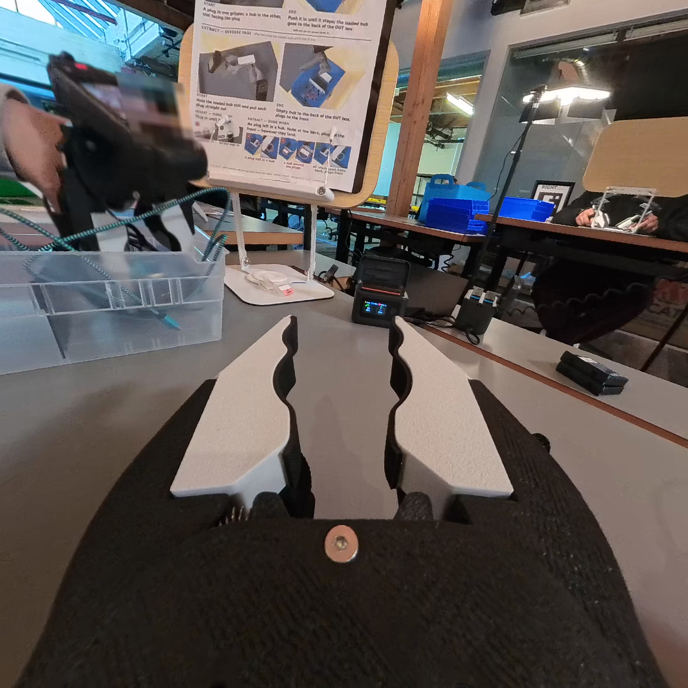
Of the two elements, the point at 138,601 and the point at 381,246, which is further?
the point at 381,246

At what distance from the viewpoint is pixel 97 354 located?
266mm

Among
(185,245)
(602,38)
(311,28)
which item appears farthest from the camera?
(602,38)

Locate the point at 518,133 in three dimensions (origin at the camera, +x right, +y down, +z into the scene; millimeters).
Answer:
(1905, -2305, 3155)

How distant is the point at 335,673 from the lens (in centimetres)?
3.8

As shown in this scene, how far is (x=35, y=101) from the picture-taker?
4.007m

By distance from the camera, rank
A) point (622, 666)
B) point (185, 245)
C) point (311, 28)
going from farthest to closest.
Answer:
point (311, 28) > point (185, 245) > point (622, 666)

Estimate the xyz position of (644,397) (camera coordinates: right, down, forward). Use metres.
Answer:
(0.357, 0.063, 0.343)

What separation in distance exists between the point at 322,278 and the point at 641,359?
2984 mm

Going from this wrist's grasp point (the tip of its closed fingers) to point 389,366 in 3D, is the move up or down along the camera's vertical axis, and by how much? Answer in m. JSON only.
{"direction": "down", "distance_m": 0.039}

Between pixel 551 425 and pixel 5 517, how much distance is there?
38.9 cm

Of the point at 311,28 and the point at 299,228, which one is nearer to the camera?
the point at 311,28

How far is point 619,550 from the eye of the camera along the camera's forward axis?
173 mm

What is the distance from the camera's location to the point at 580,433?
26.8 cm

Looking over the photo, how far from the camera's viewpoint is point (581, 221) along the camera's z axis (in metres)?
1.610

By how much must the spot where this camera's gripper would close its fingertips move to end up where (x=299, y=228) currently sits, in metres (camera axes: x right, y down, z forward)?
(-0.457, -1.174, 2.803)

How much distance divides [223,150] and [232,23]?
172mm

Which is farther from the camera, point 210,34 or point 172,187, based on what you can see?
point 210,34

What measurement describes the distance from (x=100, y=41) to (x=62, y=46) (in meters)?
0.845

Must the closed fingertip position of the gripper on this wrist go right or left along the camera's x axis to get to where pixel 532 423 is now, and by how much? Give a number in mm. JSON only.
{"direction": "right", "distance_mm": 177}

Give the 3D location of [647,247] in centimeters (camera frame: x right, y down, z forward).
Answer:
(122.5, -39.2, 116.6)

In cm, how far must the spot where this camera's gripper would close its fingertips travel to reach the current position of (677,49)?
152.4

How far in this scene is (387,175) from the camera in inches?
170.12

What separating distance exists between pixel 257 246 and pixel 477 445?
0.856 metres

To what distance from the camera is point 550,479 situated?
64 millimetres

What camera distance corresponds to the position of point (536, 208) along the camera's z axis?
157.8 centimetres

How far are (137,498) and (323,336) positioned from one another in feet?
1.041
